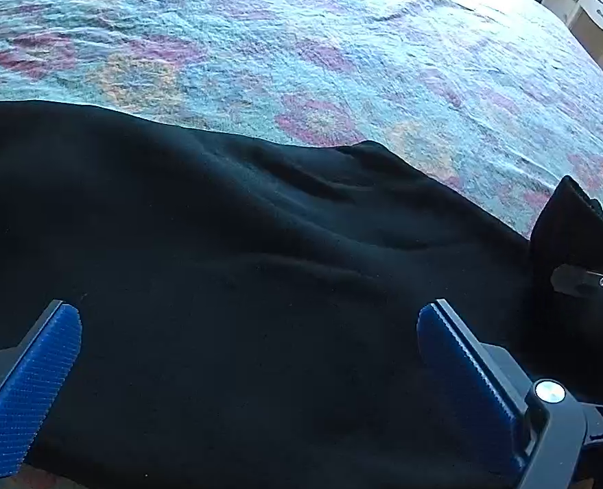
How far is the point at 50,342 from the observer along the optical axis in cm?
8.9

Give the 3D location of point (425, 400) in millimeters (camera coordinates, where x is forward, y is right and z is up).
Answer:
(215, 69, -87)

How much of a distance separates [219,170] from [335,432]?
15.0 cm

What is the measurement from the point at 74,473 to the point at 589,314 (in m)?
0.309

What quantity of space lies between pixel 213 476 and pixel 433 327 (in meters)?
0.113

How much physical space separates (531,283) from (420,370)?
0.441ft

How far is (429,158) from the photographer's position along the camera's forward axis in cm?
36.2

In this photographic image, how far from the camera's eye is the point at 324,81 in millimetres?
379

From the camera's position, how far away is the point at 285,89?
1.141ft

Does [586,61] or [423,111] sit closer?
[423,111]

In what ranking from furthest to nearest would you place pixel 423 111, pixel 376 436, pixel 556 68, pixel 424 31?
pixel 556 68, pixel 424 31, pixel 423 111, pixel 376 436

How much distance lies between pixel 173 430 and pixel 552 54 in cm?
114.0

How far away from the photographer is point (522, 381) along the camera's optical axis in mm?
80

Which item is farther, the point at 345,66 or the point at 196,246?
the point at 345,66

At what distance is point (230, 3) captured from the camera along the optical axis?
0.417 metres

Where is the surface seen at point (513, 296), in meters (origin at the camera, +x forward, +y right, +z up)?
(0.281, 0.155, -0.042)

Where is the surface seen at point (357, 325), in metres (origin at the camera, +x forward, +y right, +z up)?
(0.221, 0.030, -0.043)

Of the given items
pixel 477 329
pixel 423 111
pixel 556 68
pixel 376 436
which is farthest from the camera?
pixel 556 68

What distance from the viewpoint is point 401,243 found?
0.892 feet

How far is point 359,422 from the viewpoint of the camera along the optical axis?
7.86 inches

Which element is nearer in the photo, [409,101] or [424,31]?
[409,101]

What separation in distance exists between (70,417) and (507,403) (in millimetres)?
152

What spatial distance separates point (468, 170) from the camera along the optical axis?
1.232 ft
